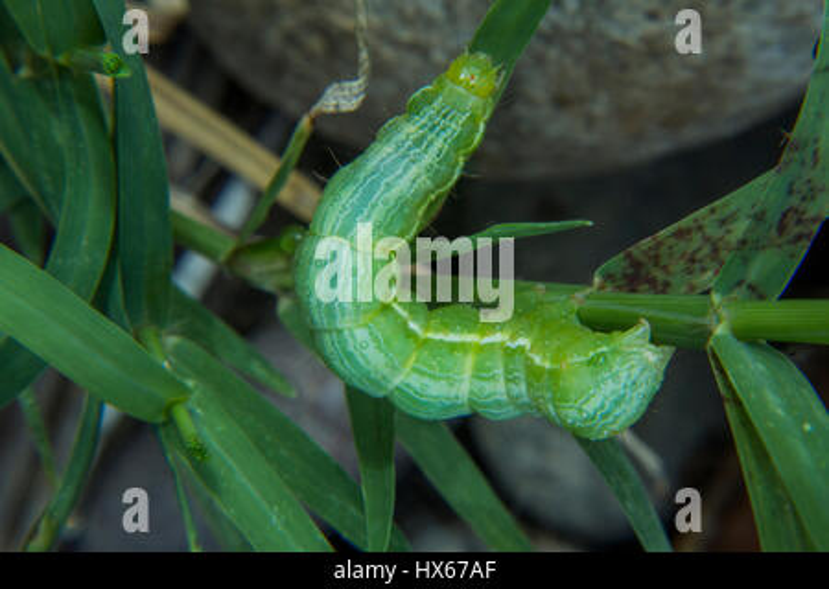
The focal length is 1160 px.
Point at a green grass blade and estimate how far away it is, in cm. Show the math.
Pixel: (279, 442)
Endpoints: (168, 337), (404, 549)
Apparent size = √((404 - 168)² + (549 - 337)²) = 317 px
Physical size ≈ 1.8 cm
Depth = focal length × physical size / apparent size = 1160 × 1.8 / 317 = 6.6 cm
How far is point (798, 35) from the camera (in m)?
0.076
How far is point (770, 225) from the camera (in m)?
0.057
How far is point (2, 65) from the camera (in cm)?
6.7
